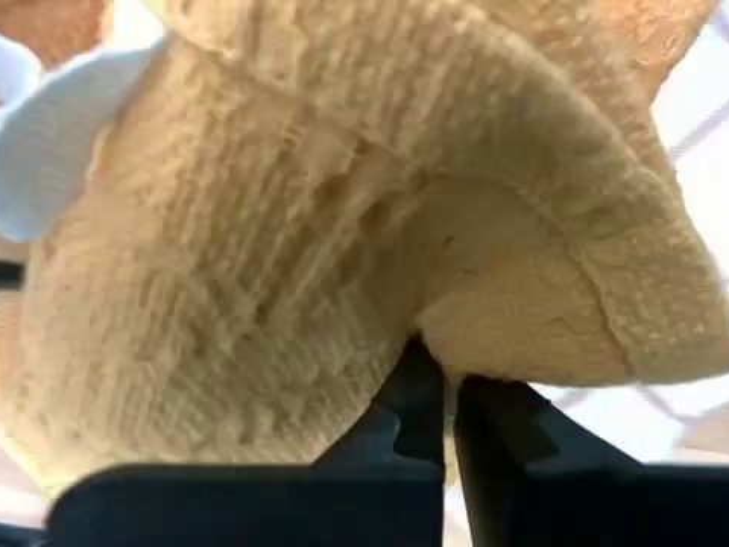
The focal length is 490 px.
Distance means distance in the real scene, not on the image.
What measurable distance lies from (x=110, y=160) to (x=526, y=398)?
0.266 feet

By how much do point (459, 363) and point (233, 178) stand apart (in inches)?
1.95

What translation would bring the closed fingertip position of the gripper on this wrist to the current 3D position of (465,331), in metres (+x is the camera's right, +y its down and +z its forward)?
(-0.001, -0.008, -0.021)

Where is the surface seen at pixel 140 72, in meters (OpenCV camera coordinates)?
(-0.037, -0.033, 0.084)

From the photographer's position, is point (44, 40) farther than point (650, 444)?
No

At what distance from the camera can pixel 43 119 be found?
87mm

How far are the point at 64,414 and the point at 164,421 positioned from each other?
22mm

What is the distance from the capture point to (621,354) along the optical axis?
0.260ft

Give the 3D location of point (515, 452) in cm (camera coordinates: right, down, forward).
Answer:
(2.0, 2.3, 6.2)

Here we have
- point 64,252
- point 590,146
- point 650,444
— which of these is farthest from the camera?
point 650,444

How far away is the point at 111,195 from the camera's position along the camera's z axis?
91 millimetres

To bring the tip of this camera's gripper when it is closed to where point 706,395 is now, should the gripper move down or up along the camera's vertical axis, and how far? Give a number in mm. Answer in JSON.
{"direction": "down", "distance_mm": 39}

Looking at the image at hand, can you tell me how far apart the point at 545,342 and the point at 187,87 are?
0.072 meters

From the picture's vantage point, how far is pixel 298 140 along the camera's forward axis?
7.9cm

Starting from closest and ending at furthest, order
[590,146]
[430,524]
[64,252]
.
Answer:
[430,524] < [590,146] < [64,252]

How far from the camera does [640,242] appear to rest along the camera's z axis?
7.4cm

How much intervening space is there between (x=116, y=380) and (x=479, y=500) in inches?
2.82

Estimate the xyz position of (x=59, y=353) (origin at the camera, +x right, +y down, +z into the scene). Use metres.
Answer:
(-0.060, 0.016, 0.102)

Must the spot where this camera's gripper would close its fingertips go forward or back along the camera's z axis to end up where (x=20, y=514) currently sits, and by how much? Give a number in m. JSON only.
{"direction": "forward", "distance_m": 0.187}

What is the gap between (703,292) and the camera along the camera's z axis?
7.4 centimetres

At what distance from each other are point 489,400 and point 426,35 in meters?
0.054

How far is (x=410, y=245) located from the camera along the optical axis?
8.5 centimetres

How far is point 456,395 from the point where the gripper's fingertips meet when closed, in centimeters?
2.1

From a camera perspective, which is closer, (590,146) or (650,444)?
(590,146)

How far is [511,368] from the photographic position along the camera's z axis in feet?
0.274

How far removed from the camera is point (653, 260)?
7.4cm

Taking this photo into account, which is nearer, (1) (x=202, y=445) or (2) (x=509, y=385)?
(2) (x=509, y=385)
